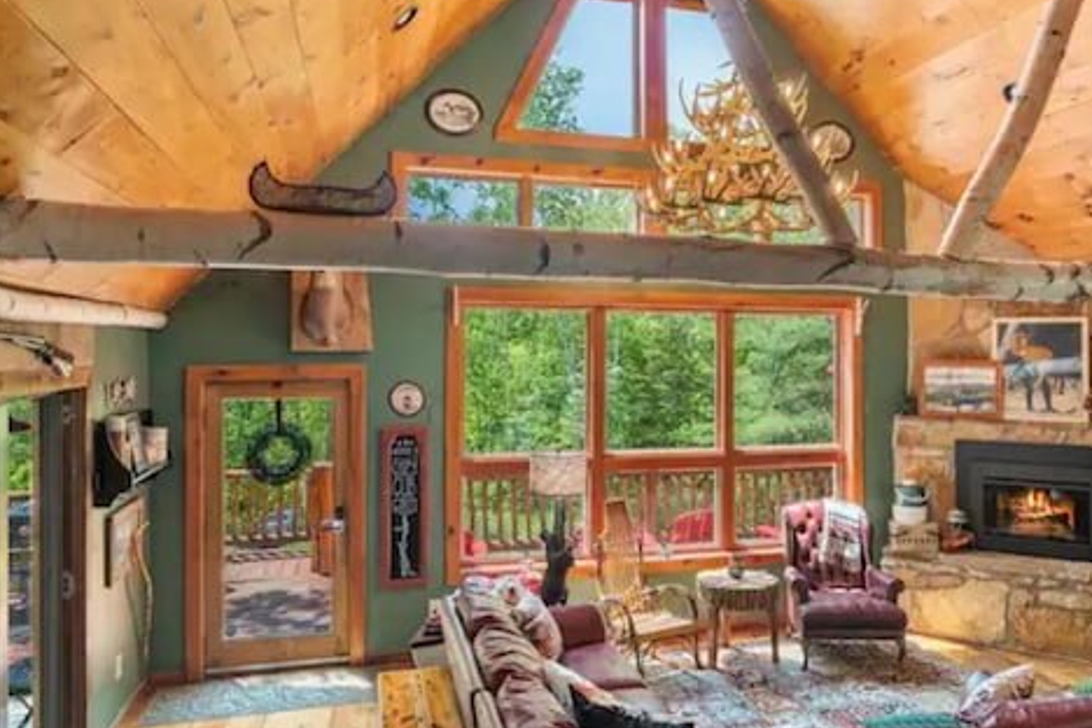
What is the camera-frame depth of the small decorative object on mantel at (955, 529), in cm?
646.3
